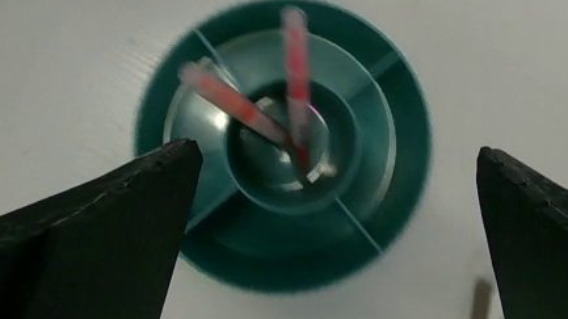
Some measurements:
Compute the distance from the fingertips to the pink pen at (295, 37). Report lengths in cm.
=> Roughly 7.0 cm.
